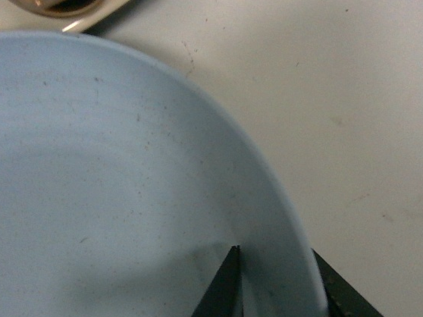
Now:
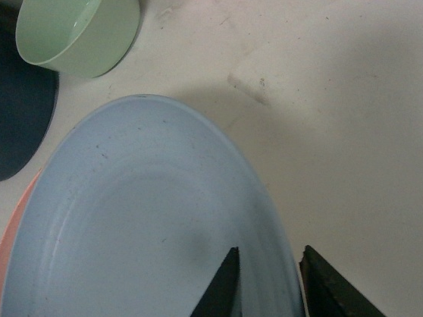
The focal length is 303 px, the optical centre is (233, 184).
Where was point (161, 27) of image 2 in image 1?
out of view
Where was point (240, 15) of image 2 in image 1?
out of view
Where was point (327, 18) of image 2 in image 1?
out of view
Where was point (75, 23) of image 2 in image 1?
out of view
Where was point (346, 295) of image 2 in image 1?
on the gripper
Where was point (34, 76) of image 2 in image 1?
out of view
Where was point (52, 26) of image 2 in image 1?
out of view
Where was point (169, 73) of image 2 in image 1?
out of view
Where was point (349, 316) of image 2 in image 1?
on the gripper
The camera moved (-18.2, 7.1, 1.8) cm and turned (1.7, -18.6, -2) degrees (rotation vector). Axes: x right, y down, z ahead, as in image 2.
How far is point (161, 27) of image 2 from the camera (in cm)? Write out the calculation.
In image 1: out of view, so can't triangulate
Estimated depth ≈ 25.1 cm
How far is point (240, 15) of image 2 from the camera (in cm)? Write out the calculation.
In image 1: out of view, so can't triangulate
Estimated depth ≈ 21.4 cm
